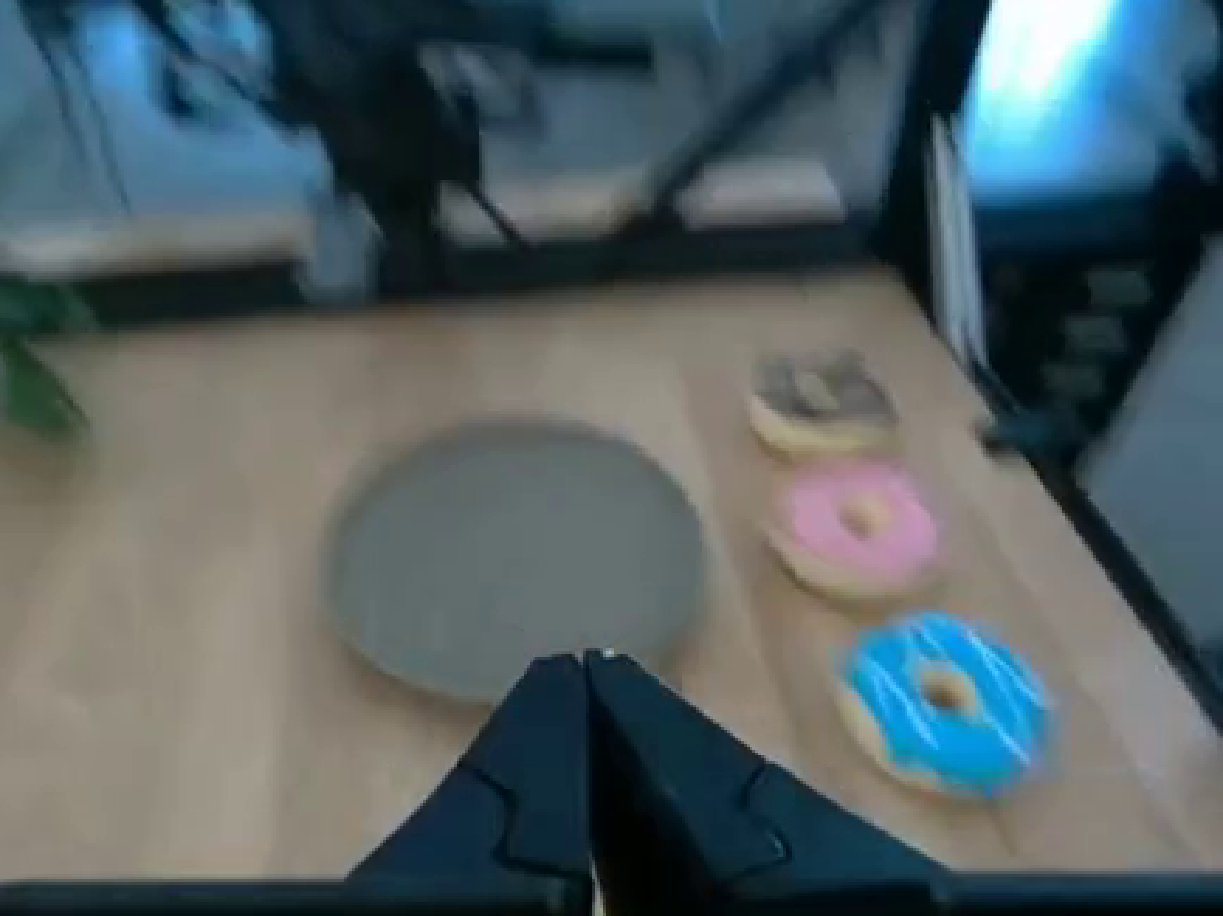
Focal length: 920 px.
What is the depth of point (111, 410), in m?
0.602
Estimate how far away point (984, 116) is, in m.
0.580
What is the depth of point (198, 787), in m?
0.407
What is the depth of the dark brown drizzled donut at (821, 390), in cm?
56.5
